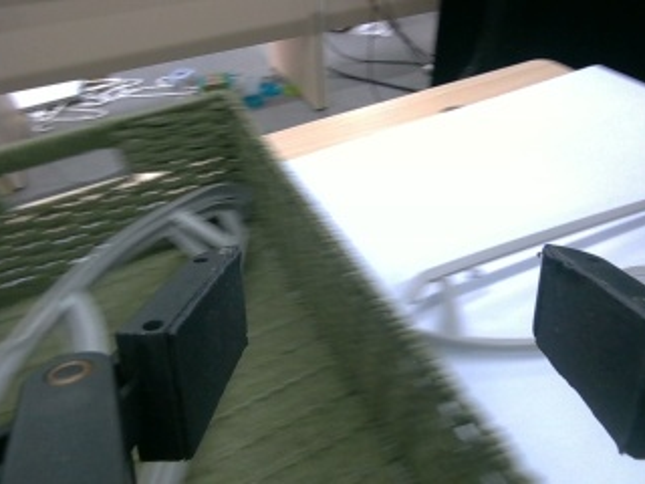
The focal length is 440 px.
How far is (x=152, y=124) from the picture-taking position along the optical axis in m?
0.332

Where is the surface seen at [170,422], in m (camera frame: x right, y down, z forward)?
(-0.024, 0.029, 0.072)

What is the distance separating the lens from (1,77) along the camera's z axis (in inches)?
53.02

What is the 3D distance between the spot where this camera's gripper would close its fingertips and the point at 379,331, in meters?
0.099

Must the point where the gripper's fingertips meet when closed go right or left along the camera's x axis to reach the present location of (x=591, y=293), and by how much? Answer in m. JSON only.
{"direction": "right", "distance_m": 0.032}

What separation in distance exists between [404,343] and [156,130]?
253 millimetres

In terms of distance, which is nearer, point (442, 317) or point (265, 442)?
point (265, 442)

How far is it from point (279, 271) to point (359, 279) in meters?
0.153

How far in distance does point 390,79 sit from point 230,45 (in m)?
0.783

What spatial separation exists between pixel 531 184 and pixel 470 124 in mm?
127

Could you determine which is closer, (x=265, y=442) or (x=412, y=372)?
(x=412, y=372)

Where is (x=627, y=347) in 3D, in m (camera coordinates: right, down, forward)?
(0.051, 0.018, 0.068)

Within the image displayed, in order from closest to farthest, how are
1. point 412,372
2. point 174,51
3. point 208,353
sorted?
1. point 208,353
2. point 412,372
3. point 174,51

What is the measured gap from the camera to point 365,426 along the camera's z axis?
0.261 m

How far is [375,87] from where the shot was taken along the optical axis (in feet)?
6.467

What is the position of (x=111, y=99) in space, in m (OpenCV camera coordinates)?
(-0.923, -0.626, 1.995)

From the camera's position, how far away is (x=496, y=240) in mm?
379

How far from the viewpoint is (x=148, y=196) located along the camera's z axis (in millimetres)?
364

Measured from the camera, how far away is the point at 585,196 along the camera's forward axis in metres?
0.416

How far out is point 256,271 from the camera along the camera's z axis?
0.356m

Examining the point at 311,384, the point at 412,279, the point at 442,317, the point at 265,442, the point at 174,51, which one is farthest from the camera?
the point at 174,51

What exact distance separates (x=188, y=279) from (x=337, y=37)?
8.506 feet

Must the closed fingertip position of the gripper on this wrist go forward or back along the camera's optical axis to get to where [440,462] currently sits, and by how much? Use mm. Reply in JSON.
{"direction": "forward", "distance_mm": 82}

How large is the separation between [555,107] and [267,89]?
5.362 feet

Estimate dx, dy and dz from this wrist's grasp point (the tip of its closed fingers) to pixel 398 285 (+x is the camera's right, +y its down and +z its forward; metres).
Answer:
(0.043, 0.028, 0.238)

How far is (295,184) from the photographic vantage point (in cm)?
25.6

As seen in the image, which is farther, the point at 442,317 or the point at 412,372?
the point at 442,317
